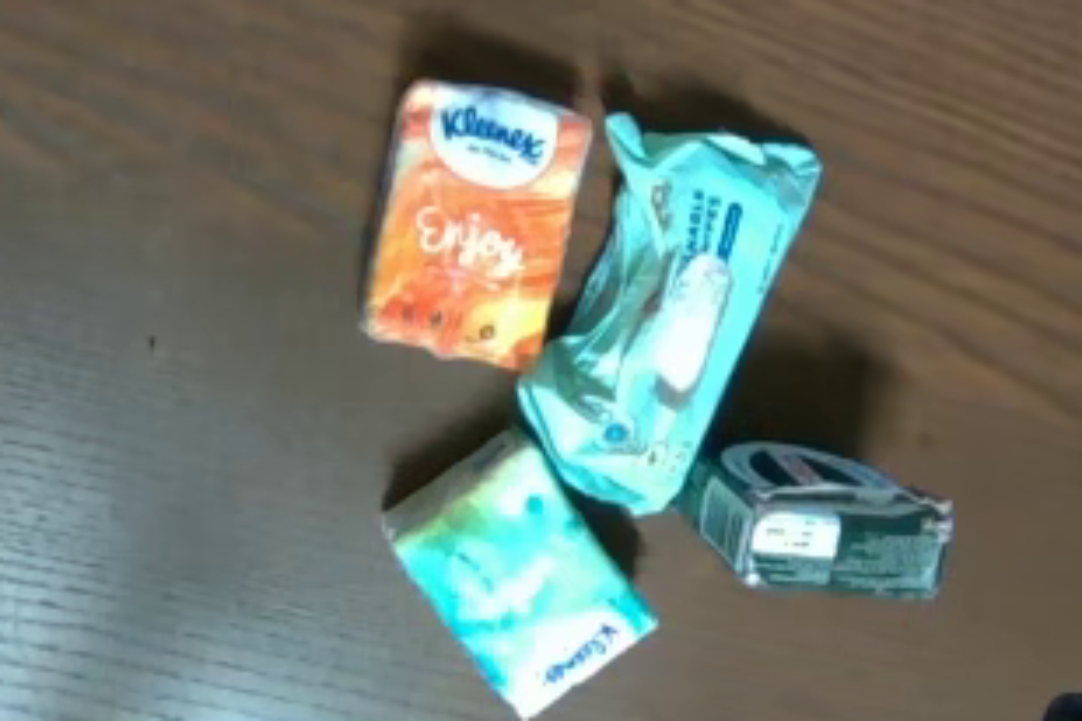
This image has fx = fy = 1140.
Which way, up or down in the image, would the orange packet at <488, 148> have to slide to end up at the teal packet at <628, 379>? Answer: down
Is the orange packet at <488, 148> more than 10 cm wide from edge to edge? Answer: No
